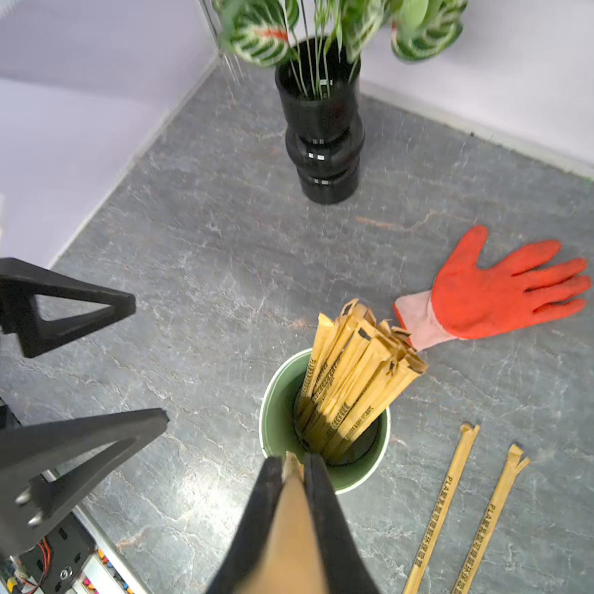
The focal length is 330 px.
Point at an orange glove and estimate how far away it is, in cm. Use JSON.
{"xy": [476, 304], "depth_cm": 41.0}
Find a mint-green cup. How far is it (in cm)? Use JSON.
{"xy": [278, 436], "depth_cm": 29.3}
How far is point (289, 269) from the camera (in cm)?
48.2
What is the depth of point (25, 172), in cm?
49.6
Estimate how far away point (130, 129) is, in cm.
58.8
